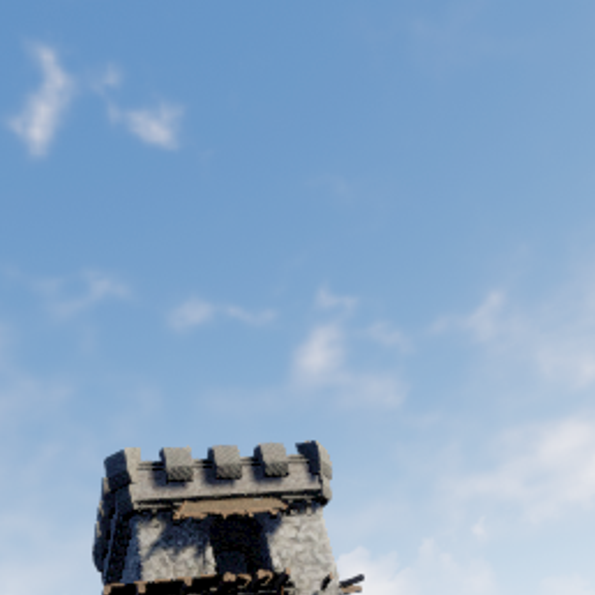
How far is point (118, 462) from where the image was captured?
35.4 m

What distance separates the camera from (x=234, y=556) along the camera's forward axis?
42.5 meters

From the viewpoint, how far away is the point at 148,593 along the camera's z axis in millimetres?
30955

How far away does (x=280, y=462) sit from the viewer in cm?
3764

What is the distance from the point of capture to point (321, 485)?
124 feet

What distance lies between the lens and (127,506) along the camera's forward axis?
3419cm

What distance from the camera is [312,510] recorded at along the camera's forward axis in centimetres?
3721

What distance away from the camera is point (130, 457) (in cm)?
3559
